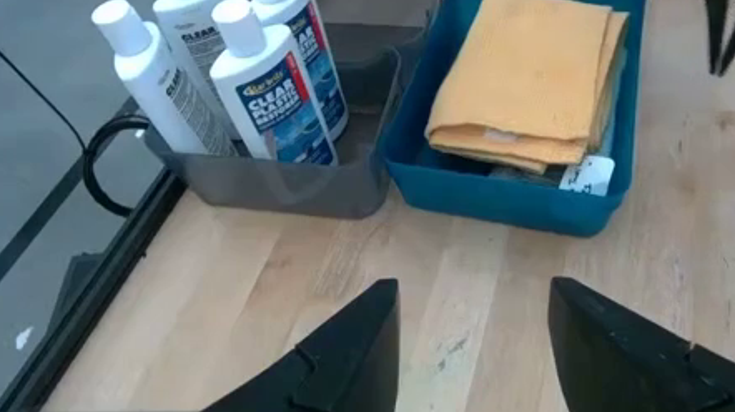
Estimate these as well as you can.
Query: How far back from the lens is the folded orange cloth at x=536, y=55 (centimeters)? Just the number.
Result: 44.4
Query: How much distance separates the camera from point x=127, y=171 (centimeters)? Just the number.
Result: 170.4
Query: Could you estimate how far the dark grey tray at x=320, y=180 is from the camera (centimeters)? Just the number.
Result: 42.3
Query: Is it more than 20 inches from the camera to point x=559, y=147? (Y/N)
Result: N.
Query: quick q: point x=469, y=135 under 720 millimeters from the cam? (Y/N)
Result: Y.
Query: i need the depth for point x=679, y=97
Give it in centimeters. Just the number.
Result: 47.5
